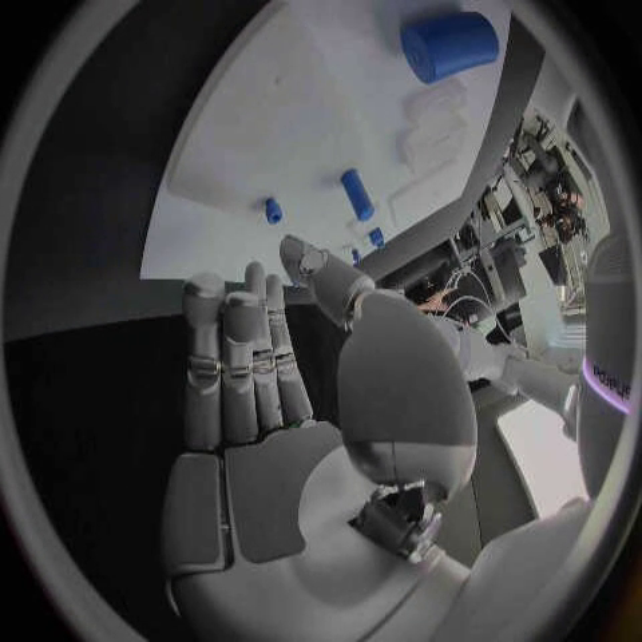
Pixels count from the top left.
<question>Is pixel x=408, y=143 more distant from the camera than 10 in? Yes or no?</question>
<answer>No.</answer>
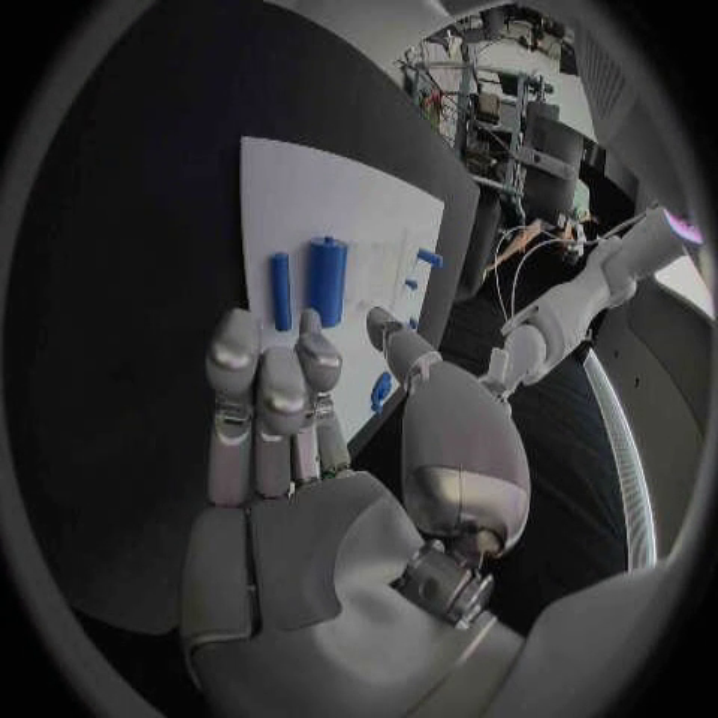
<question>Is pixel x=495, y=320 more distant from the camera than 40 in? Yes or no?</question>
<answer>Yes.</answer>
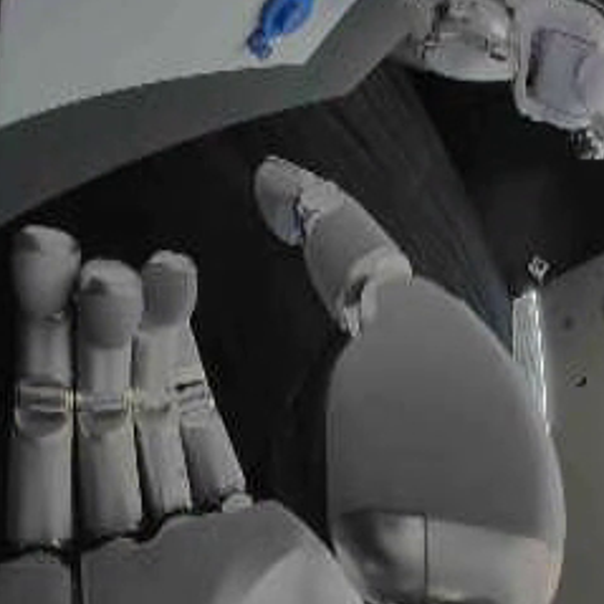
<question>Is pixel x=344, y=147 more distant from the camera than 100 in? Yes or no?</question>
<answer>No.</answer>
